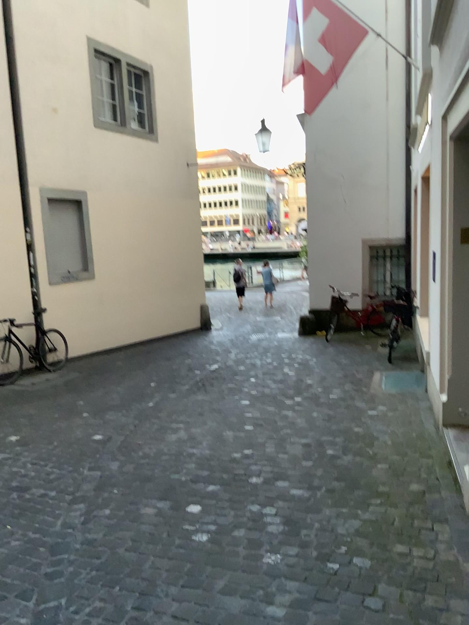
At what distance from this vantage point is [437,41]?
363 centimetres

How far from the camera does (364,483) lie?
327cm

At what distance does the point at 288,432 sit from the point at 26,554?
227 cm

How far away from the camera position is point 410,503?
2965 millimetres

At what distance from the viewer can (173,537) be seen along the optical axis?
8.96ft

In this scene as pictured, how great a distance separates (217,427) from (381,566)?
7.86 feet

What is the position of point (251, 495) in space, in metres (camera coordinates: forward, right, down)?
(3.17, 0.11, 1.16)

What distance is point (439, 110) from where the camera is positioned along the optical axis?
3.90 meters

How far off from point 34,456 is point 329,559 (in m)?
2.66

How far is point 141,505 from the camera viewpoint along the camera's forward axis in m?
3.14

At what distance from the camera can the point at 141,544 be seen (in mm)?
2691

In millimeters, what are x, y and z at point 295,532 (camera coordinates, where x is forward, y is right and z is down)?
(2686, 322, 1174)

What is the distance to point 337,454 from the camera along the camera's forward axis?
12.5ft

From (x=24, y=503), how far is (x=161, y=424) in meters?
1.59

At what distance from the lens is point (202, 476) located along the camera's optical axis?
3.53 meters

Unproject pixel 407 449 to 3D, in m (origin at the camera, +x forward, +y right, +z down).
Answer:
(3.81, 1.28, 1.06)
